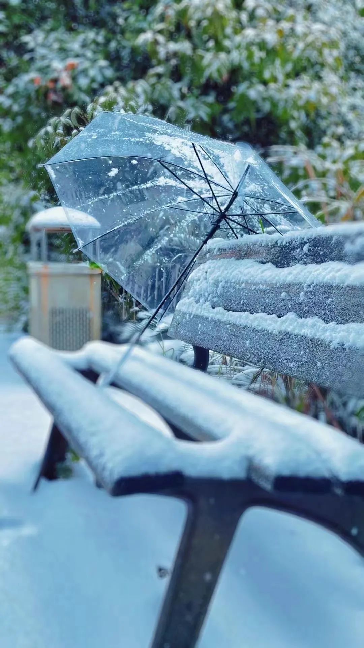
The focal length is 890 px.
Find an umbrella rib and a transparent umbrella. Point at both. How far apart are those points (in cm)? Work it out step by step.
Umbrella rib: at (146, 214), depth ≈ 323.4 cm
Transparent umbrella: at (164, 199), depth ≈ 324.6 cm
Difference across the image ≈ 8.4 cm
Depth difference = 324.6 - 323.4 = 1.2 cm
Distance = √(difference across the image² + depth difference²) = √(8.4² + 1.2²) = 8.5 cm
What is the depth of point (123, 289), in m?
3.203
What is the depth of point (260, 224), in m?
3.167
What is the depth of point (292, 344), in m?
2.841
